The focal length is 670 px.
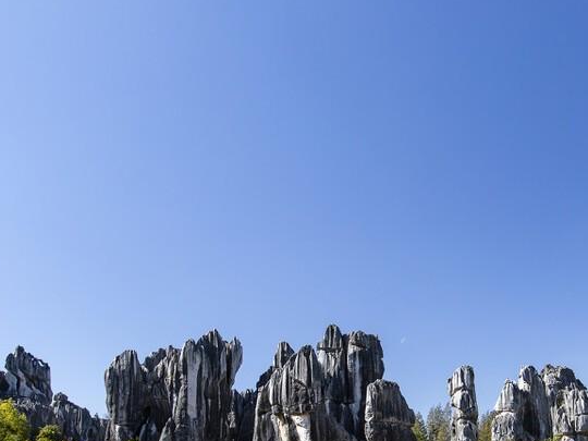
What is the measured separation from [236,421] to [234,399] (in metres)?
2.41

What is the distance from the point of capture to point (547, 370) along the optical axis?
213 ft

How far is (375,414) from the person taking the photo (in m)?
51.9

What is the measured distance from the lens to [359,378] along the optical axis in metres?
64.0

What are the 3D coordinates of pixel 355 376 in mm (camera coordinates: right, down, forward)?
(6070, 15193, 63959)

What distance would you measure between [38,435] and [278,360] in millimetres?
22334

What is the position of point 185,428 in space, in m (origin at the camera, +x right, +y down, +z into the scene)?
(-9.23, 18.61, 61.21)

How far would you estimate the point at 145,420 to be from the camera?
67105mm

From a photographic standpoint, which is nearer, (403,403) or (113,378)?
(403,403)

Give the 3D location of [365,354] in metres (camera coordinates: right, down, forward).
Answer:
(7.16, 13.35, 65.19)

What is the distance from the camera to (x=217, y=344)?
68.7m

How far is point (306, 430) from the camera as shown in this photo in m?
50.5

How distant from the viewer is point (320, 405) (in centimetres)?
5203

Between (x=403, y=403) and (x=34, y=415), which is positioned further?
(x=34, y=415)

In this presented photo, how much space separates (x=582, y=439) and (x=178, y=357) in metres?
38.7

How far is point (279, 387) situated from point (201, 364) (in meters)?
14.1

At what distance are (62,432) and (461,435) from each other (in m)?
38.7

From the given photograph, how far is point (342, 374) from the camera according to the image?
211 ft

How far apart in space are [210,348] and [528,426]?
3226 centimetres

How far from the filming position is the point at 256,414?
55914 millimetres
